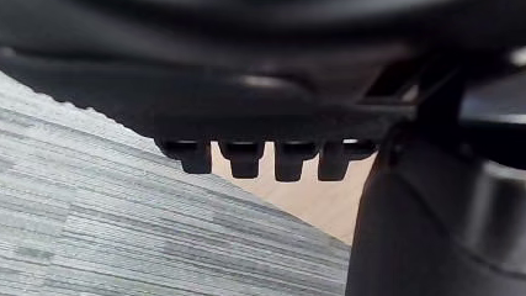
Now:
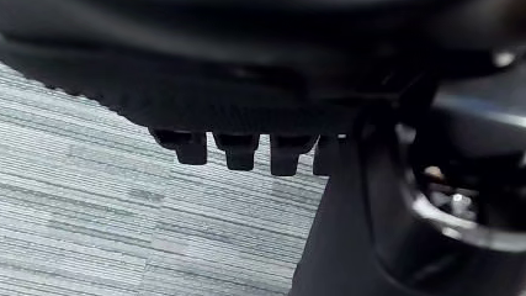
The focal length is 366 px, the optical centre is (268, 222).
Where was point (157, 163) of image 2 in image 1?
[48, 223]
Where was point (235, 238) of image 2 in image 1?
[127, 293]
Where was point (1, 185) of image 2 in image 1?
out of view
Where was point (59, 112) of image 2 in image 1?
out of view
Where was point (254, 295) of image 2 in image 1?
out of view
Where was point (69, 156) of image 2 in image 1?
out of view
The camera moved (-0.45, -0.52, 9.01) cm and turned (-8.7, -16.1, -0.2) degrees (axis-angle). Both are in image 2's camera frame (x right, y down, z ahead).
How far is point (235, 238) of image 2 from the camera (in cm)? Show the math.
In image 1: (127, 293)
Lens distortion: small
With the camera's turn undone = (127, 293) rotated by (8.7, 16.1, 0.2) degrees = (238, 233)
Shift in y = 233 - 238 = -5 px, too small to triangulate
Estimated depth ~ 54.3 cm
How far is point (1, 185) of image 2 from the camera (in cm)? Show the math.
In image 1: out of view, so can't triangulate
Estimated depth ~ 51.5 cm
